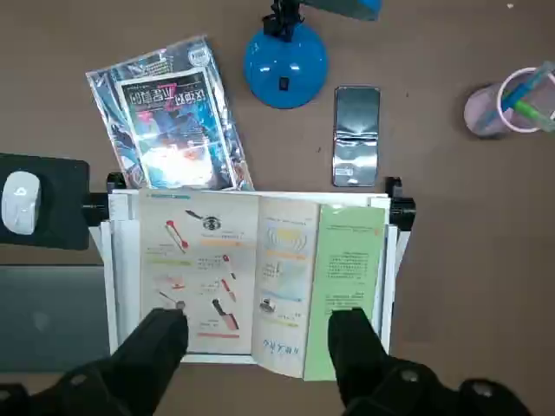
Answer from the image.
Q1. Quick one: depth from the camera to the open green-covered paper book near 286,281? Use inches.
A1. Looks like 17.5in.

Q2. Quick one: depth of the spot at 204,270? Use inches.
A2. Looks like 18.8in.

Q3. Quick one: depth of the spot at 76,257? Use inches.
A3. Looks like 23.9in.

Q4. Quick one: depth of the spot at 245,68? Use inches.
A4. Looks like 21.7in.

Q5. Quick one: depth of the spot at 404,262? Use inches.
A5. Looks like 23.7in.

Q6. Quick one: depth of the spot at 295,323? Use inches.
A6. Looks like 17.6in.

